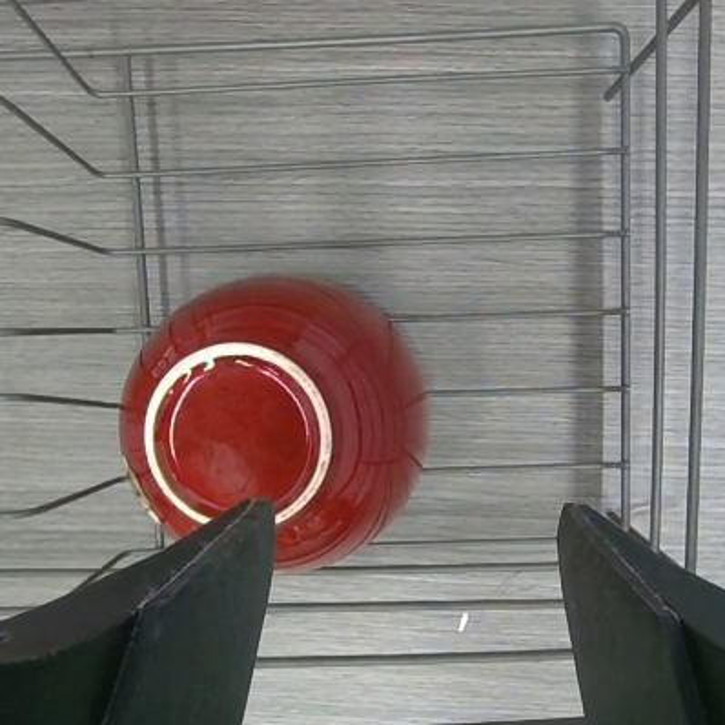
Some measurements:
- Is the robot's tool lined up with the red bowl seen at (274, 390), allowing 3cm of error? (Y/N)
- N.
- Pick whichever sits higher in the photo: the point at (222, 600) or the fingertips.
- The fingertips.
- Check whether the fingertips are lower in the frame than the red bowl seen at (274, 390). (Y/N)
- Y.
